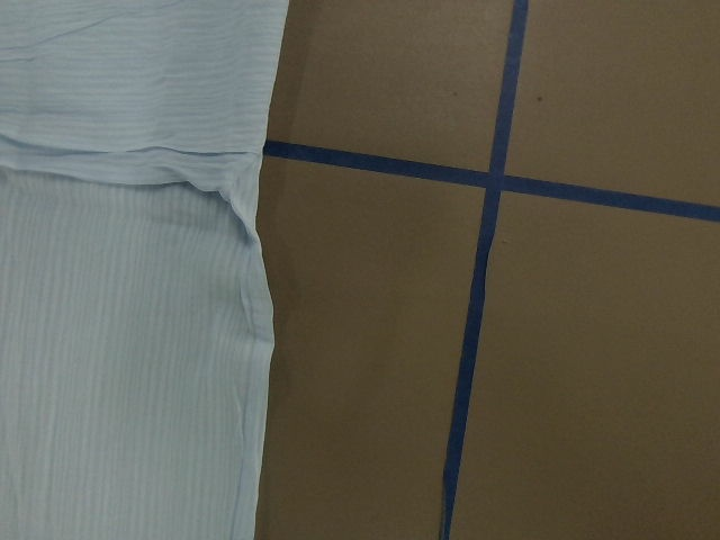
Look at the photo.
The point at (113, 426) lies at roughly 32.1 centimeters from the camera.
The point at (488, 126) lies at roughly 33.3 centimeters from the camera.
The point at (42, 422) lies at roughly 32.0 centimeters from the camera.
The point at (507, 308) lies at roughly 33.2 centimeters from the camera.
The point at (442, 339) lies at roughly 33.0 centimeters from the camera.
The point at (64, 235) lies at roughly 32.2 centimeters from the camera.
